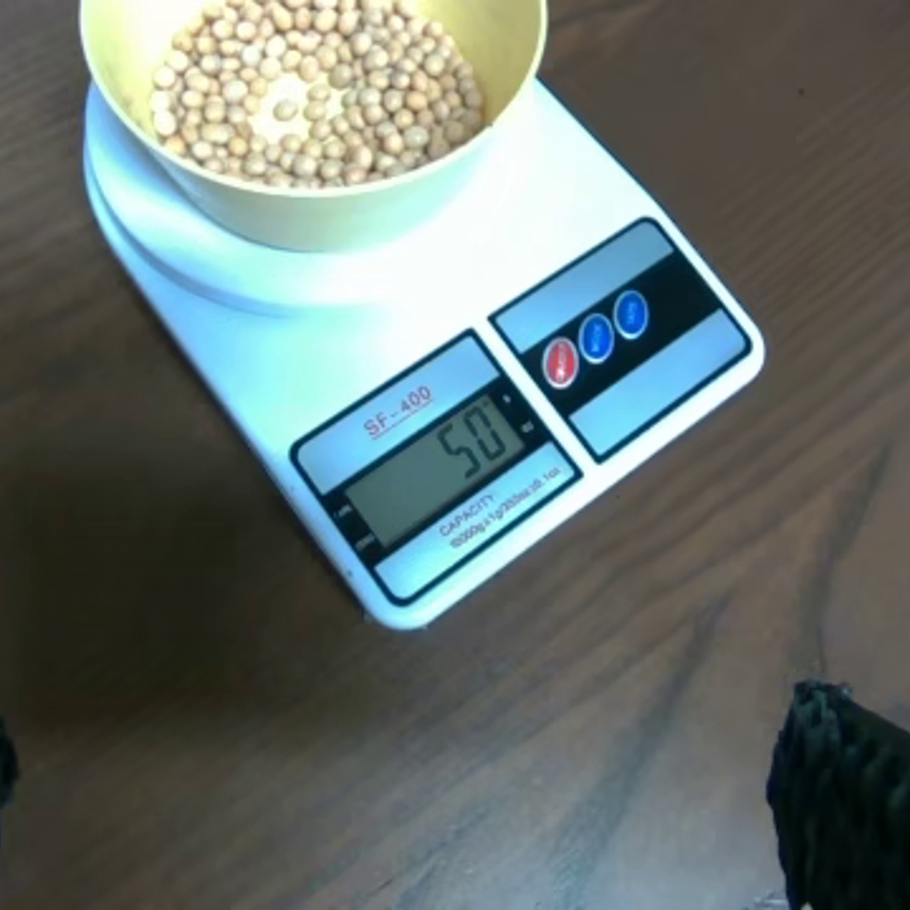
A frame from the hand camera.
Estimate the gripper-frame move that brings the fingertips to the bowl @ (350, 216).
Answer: 1.2 cm left / 3.4 cm up / 15.0 cm forward.
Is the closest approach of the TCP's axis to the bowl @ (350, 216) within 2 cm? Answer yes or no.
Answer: No.
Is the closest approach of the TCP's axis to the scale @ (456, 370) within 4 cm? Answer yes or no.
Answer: Yes.
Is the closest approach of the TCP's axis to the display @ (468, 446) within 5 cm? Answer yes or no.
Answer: Yes.
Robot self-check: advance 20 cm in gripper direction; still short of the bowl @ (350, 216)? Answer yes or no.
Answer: No.
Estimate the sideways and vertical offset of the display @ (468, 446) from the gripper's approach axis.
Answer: 2.1 cm right / 3.1 cm down.
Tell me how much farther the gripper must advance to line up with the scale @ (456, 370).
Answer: Approx. 16.0 cm.
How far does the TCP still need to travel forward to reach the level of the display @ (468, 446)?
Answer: Approx. 14.5 cm.
